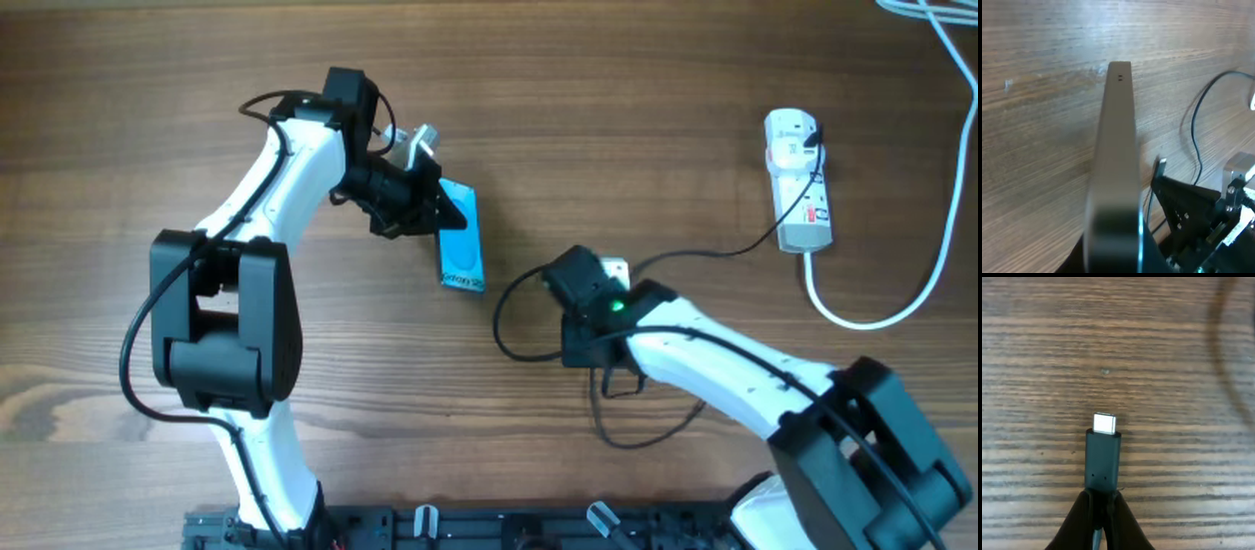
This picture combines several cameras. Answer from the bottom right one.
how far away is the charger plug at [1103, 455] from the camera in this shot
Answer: Approx. 0.091 m.
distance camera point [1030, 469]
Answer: Approx. 0.093 m.
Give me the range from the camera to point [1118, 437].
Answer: Approx. 0.090 m.
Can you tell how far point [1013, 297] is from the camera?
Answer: Approx. 0.078 m.
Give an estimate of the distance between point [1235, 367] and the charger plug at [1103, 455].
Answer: Approx. 0.057 m.
